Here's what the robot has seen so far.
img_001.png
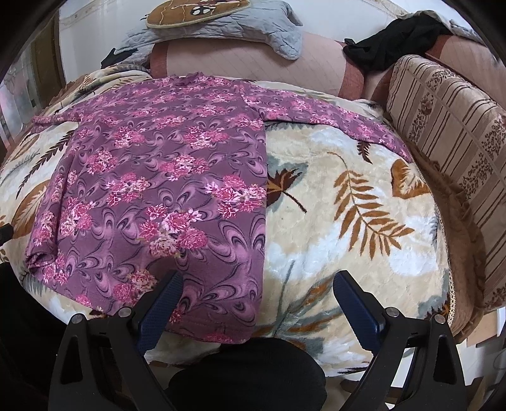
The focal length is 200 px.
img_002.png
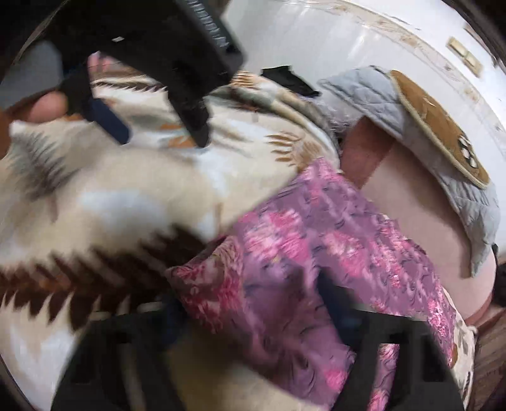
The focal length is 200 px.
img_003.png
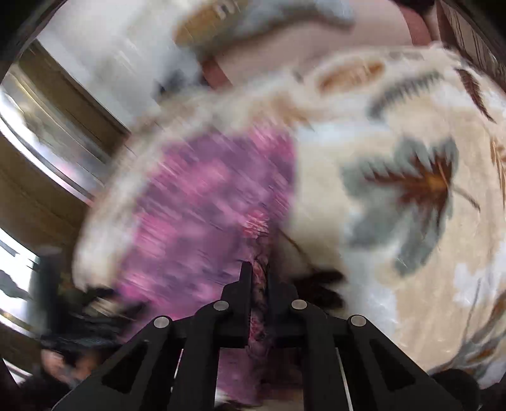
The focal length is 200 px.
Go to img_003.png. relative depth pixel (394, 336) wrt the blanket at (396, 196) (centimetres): -4.7
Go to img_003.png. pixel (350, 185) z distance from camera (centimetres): 16.1
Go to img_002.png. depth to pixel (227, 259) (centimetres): 10.5
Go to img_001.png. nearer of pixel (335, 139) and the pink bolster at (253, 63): pixel (335, 139)
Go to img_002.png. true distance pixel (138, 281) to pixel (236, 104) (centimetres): 29.6
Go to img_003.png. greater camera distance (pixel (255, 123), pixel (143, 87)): pixel (143, 87)
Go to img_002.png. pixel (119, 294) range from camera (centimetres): 8.2
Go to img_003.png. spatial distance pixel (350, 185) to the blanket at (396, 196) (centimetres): 4.4
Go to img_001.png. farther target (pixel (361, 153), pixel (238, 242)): pixel (361, 153)
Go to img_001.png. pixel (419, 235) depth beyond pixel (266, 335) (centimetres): 3.2
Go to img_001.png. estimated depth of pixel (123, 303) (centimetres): 13.5
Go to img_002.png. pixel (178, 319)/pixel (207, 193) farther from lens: pixel (207, 193)
